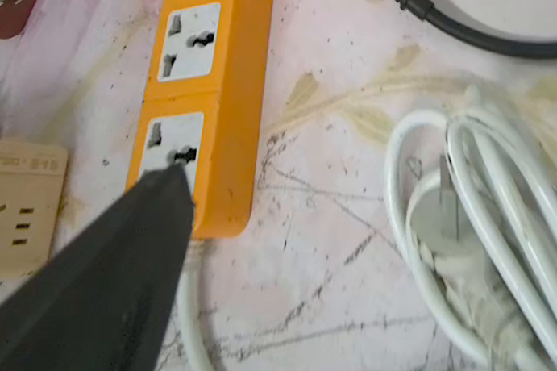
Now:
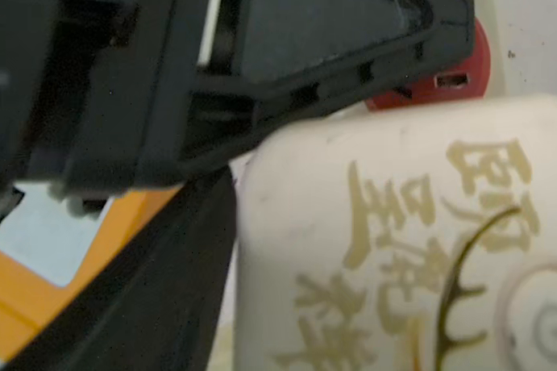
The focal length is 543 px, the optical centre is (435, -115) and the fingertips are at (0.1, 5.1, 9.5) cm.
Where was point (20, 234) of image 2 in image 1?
[180, 70]
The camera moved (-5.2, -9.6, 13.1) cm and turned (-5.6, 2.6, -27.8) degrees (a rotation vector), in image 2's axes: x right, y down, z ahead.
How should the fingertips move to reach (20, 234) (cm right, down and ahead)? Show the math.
Same point in image 1: (180, 70)
Lens distortion: small
Corrected for the turn = (180, 70) rotated by (5.6, -2.6, 27.8) degrees = (109, -127)
Parallax in y = -127 - 234 = -361 px
Pixels from centre = -127 - (-115) = -12 px
Depth = (focal length · move down - pixels from centre · move ahead) / parallax = (543 · (-9.6) - (-12) · 13.1) / (-361) = (-5212.8 - (-157.2)) / (-361) = -5055.6 / (-361) = 14.0 cm
Right of the camera ≈ -10.8 cm
Down from the camera ≈ 8.4 cm
From the fingertips = (right, down, depth) - fingertips = (-10.8, 8.4, 14.0) - (0.1, 5.1, 9.5) = (-10.9, 3.3, 4.5) cm
Between the fingers? no
